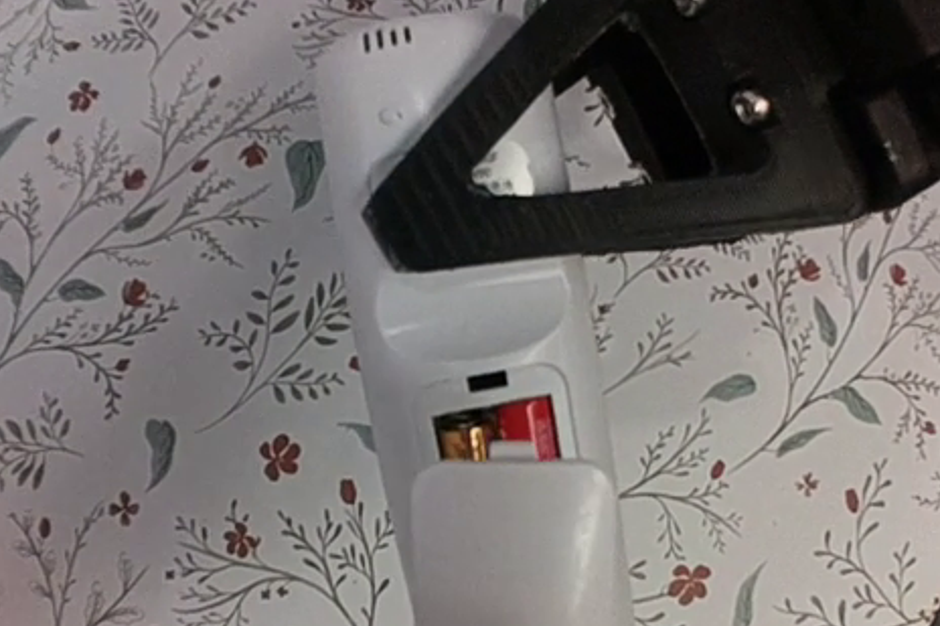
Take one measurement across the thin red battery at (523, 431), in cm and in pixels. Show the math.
Actual size ≈ 1.0 cm
Edge pixels: (500, 436), (556, 426)
Size in the image = sqrt((556 - 500)^2 + (436 - 426)^2) = 57 px
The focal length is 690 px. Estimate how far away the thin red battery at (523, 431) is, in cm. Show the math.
Distance = focal length * actual size / size in the image = 690 * 1.0 / 57 = 12.1 cm
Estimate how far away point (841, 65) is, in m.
0.099
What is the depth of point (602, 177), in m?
0.297
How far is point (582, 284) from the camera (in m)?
0.126
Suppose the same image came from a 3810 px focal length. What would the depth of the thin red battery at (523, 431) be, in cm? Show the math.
Distance = focal length * actual size / size in the image = 3810 * 1.0 / 57 = 66.8 cm
